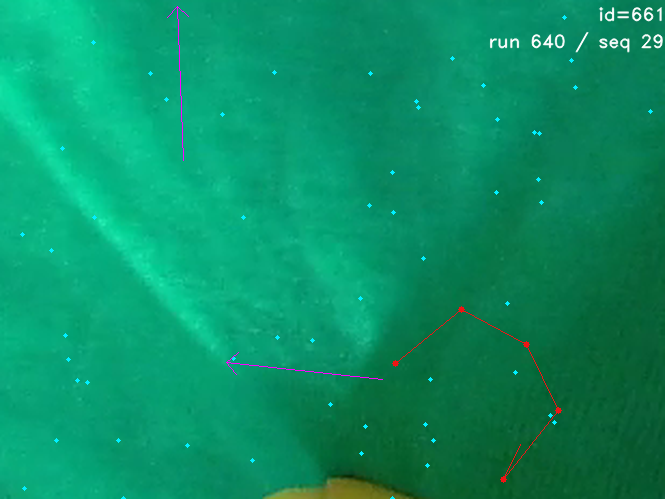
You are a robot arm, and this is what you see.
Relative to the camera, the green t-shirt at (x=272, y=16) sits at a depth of eighty-two millimetres.
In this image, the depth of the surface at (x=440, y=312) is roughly eighty-one millimetres.
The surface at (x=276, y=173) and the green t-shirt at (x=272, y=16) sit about sixteen millimetres from each other.
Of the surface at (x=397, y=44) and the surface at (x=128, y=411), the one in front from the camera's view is the surface at (x=397, y=44).
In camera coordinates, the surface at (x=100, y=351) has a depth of one hundred ten millimetres.
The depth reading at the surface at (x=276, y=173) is eighty-five millimetres.
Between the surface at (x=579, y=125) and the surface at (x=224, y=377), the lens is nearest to the surface at (x=579, y=125).
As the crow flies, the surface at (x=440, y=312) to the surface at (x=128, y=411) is forty-eight millimetres.
